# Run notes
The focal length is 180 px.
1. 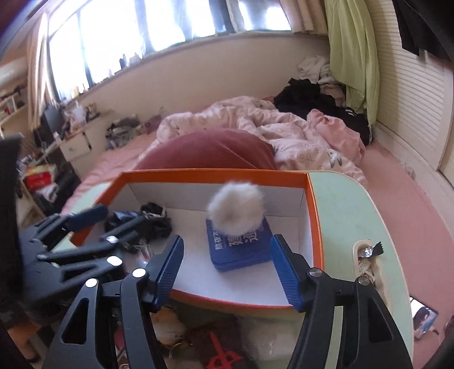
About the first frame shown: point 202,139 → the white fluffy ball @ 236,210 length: 8.1 inches.
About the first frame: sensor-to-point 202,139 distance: 12.6 inches.
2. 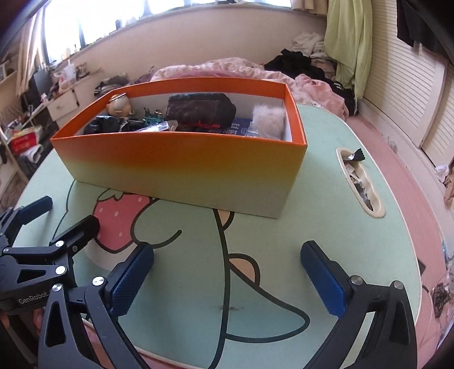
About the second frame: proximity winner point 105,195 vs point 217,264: Point 217,264.
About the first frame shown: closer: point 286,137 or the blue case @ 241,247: The blue case @ 241,247.
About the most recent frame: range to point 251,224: 5.0 inches.
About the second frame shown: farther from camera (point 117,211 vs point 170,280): Point 117,211.
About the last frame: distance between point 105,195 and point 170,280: 4.4 inches.
